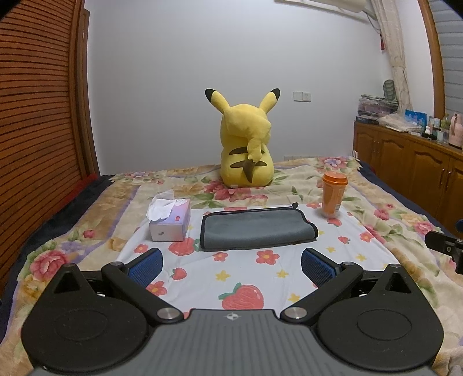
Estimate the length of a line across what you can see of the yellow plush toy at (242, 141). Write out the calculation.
Actual size ≈ 36.4 cm
Endpoints: (242, 103), (242, 187)
Apparent size = 187 − 103 = 84 px
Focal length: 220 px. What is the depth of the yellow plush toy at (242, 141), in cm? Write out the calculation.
Distance = focal length × actual size ÷ apparent size = 220 × 36.4 ÷ 84 = 95.3 cm
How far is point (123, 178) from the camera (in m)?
1.008
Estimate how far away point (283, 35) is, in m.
1.471
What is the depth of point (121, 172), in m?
1.879
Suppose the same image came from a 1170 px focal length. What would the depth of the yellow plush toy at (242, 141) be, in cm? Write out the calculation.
Distance = focal length × actual size ÷ apparent size = 1170 × 36.4 ÷ 84 = 507.0 cm
